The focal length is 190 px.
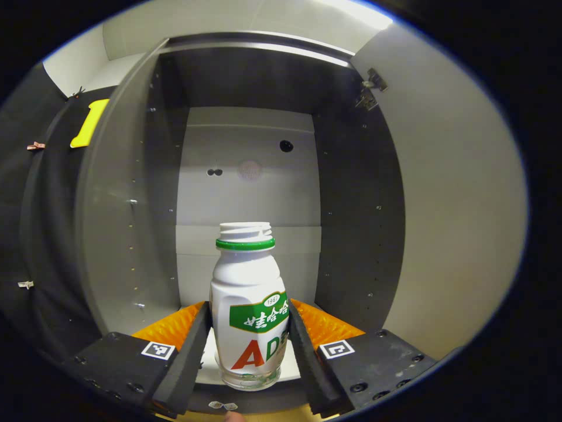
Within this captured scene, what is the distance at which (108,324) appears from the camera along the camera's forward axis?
0.300 feet

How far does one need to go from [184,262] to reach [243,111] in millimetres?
489

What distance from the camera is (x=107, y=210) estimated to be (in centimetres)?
12.7

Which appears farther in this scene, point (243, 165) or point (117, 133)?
point (243, 165)

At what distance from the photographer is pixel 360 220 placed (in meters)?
0.326

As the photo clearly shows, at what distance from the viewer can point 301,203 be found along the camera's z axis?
483 millimetres

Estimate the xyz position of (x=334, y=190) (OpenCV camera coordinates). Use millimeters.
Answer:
(126, -52, 421)

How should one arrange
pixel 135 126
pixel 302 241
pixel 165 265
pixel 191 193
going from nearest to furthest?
pixel 135 126 < pixel 165 265 < pixel 191 193 < pixel 302 241

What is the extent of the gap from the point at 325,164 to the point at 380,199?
22.3cm

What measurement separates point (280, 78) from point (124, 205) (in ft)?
1.294

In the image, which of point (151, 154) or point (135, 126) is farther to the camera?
point (151, 154)

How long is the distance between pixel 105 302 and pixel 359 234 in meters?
0.392

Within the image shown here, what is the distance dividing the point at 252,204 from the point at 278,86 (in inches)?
13.04

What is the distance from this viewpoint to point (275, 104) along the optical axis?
1.456ft

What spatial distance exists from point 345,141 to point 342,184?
105 mm

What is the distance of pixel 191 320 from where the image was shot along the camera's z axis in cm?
9.6

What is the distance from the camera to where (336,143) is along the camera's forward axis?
0.399 m

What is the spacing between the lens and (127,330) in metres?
0.121

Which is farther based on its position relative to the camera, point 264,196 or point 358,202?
point 264,196

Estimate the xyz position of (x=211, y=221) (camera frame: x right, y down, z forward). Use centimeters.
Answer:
(-15.9, 2.7, 41.0)

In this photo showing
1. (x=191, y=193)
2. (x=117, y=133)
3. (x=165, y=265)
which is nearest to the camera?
(x=117, y=133)

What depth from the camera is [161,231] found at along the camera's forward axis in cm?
28.6

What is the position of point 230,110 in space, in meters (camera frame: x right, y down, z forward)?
(-0.129, -0.329, 0.452)
